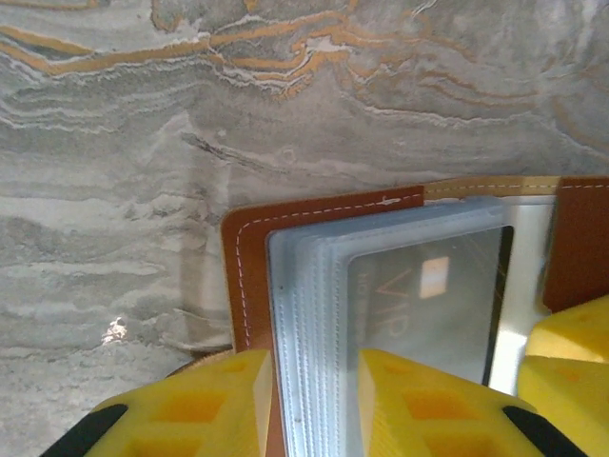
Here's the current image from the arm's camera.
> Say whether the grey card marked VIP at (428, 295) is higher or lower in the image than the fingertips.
higher
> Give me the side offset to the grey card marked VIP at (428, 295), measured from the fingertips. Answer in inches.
right: 1.2 in
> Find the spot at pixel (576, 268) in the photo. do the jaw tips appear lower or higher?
lower
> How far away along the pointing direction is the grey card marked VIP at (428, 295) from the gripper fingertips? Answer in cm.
1.5 cm
